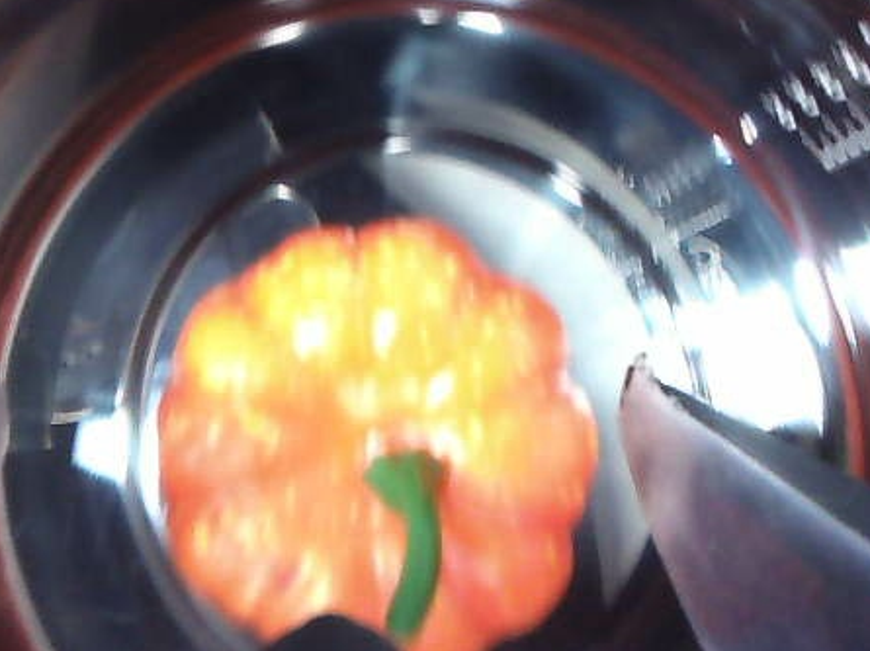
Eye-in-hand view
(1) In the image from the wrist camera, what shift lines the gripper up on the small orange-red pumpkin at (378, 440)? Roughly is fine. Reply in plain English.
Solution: That's 10 mm right and 8 mm down.
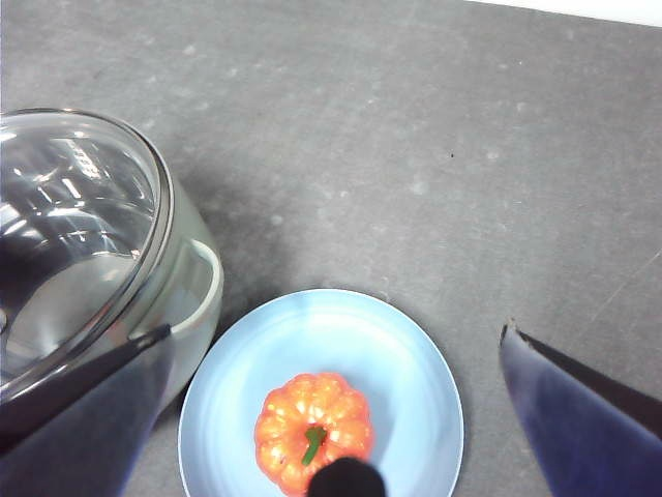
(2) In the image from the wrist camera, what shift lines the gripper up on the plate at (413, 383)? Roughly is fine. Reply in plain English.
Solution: That's 57 mm right and 154 mm down.
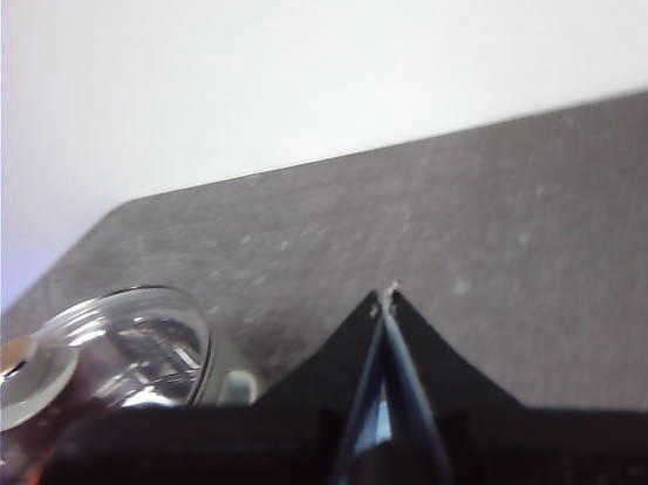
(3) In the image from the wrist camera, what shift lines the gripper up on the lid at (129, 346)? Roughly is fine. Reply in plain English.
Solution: That's 225 mm left and 217 mm down.
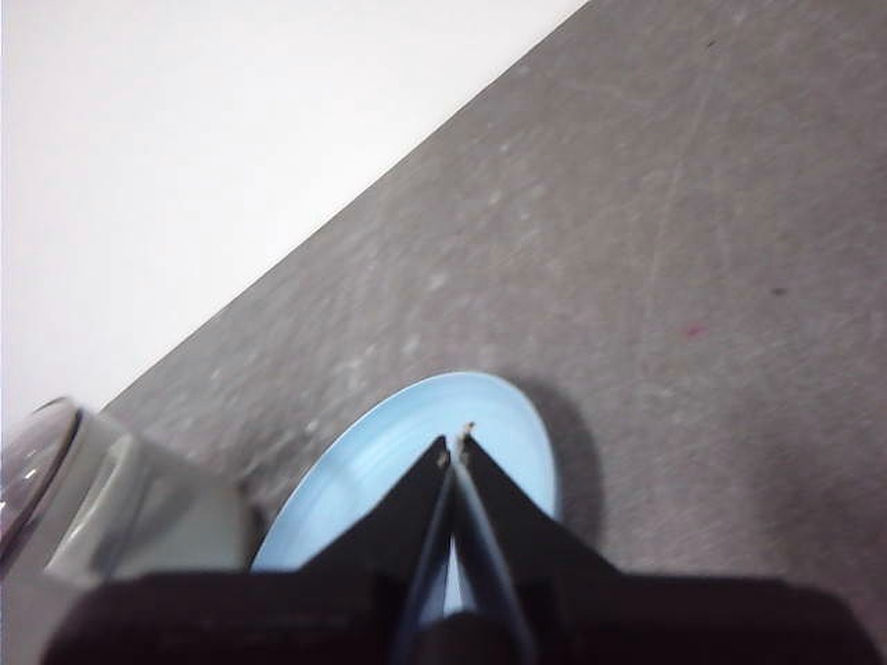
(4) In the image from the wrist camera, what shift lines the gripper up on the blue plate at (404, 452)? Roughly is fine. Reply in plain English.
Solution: That's 28 mm left and 121 mm down.
